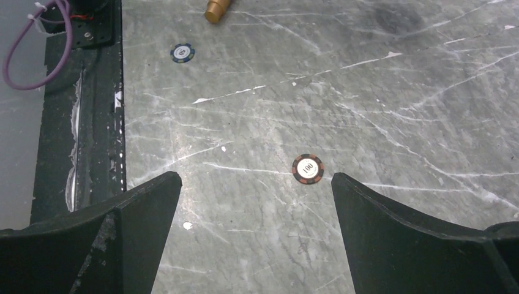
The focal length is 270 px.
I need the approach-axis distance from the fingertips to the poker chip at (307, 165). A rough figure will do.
12 cm
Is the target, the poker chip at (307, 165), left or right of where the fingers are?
Right
